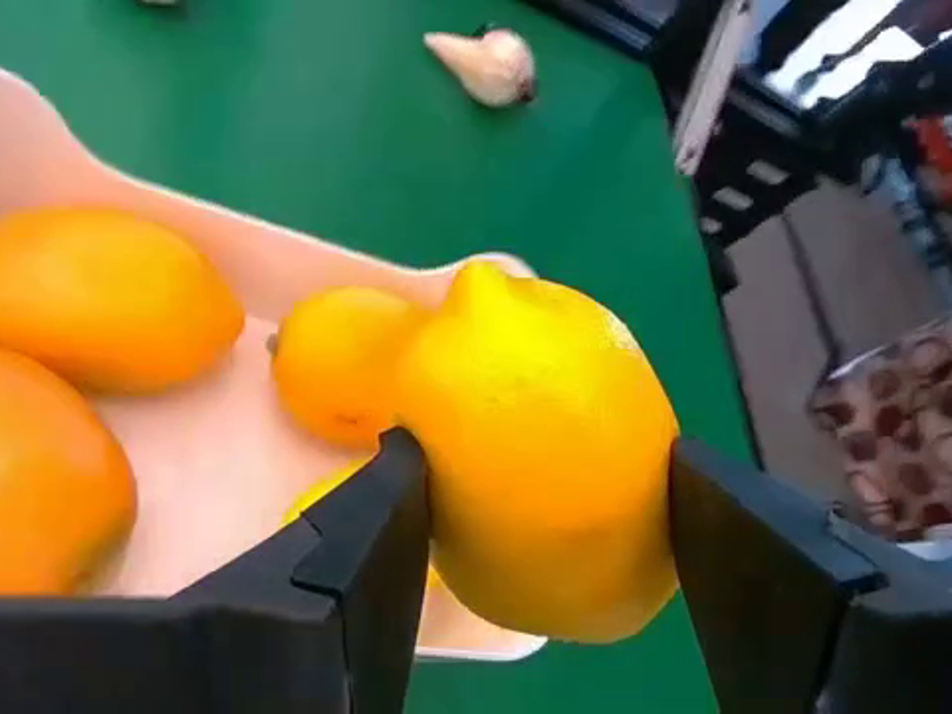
When handing tools across in bottom-to-top image order, which of the garlic bulb or the yellow lemon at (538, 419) passes over last? Answer in JSON.
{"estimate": "the garlic bulb"}

Pulled directly away from the camera, would the yellow lemon lead the way ahead of the garlic bulb? Answer in JSON.
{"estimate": "no"}

